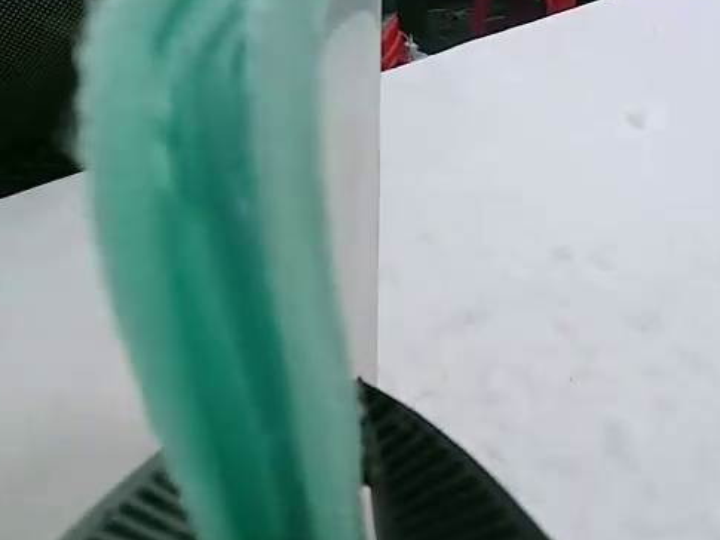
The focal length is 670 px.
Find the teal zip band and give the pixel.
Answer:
(245, 284)

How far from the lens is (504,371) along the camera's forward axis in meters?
0.293

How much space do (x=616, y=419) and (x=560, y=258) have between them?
9.6cm

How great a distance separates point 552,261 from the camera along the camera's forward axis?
1.116 ft

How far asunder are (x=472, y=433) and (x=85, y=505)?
0.157 m

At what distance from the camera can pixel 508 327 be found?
0.311 meters

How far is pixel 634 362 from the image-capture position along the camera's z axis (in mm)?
289

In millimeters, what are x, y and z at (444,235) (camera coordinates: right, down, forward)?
(46, -19, 366)

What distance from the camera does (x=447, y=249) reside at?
35.6 centimetres

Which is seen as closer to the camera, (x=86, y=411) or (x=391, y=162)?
(x=86, y=411)

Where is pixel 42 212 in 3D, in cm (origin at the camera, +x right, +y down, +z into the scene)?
(-20.6, -3.7, 42.7)

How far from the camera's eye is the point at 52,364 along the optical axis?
325mm

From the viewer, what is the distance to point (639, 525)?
23.6cm

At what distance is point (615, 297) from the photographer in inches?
12.51

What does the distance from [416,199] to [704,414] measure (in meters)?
0.188

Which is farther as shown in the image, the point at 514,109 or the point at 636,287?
the point at 514,109

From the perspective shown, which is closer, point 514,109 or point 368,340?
point 368,340
